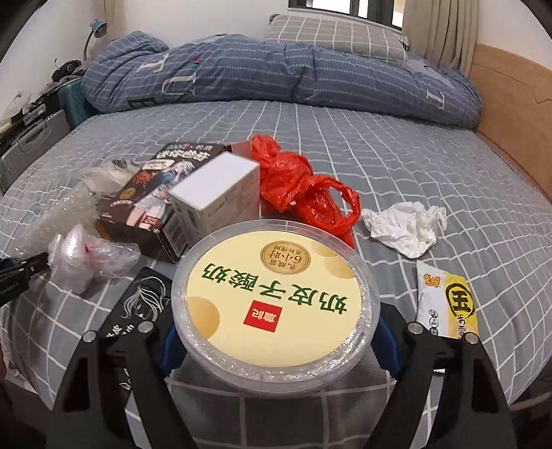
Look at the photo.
Please report the distance between the lens and the spot at <124, 100>.
Options: 1788 mm | 649 mm | 910 mm | 1276 mm
649 mm

distance from camera to the spot at <276, 283>?
Options: 121 mm | 169 mm | 86 mm | 238 mm
86 mm

how about the spot at <196, 122>, is it farther than 240 mm from the camera
Options: No | Yes
Yes

